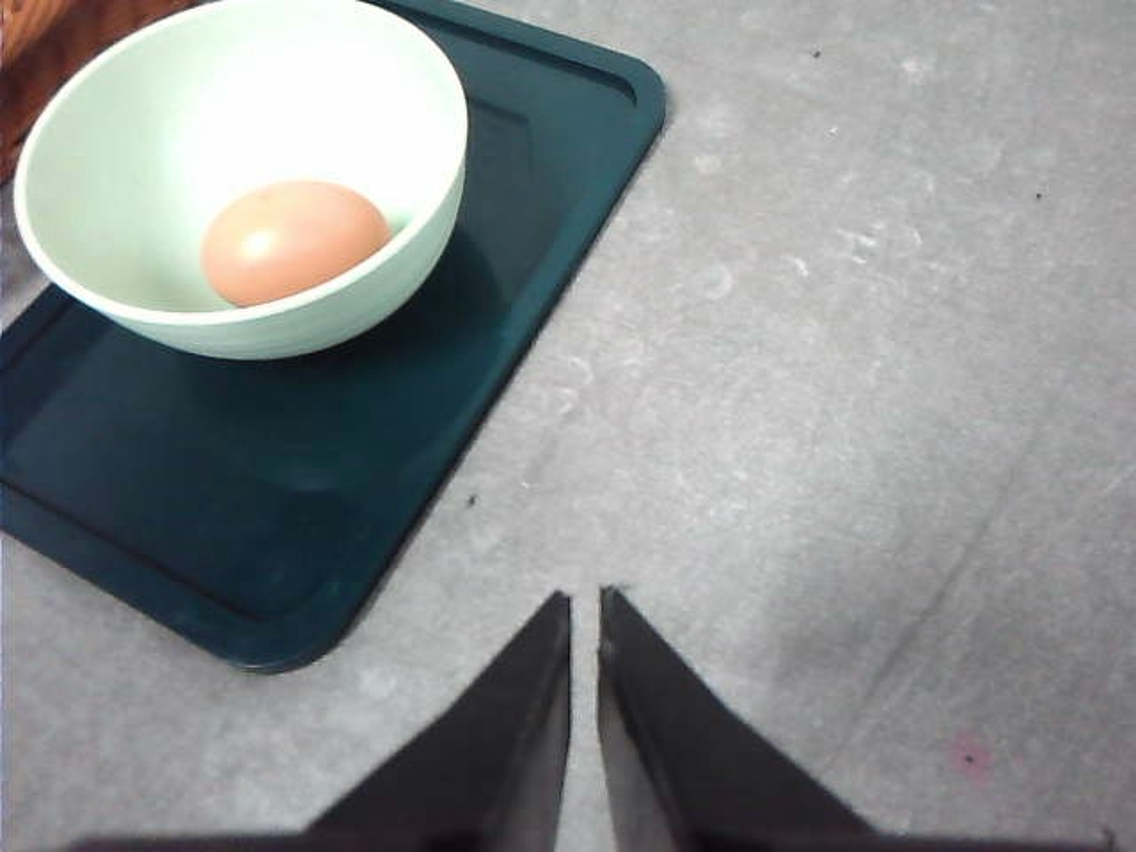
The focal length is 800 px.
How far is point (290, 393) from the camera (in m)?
0.269
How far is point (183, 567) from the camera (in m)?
0.242
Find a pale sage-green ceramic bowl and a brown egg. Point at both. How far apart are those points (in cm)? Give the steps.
Pale sage-green ceramic bowl: pixel (251, 169), depth ≈ 29.0 cm
Brown egg: pixel (293, 240), depth ≈ 25.3 cm
Gap in the image plane ≈ 4.4 cm
Depth gap = 29.0 - 25.3 = 3.7 cm
Total distance = √(gap in the image plane² + depth gap²) = √(4.4² + 3.7²) = 5.7 cm
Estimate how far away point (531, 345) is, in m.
0.278
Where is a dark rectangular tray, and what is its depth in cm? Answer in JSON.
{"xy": [268, 515], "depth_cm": 24.9}
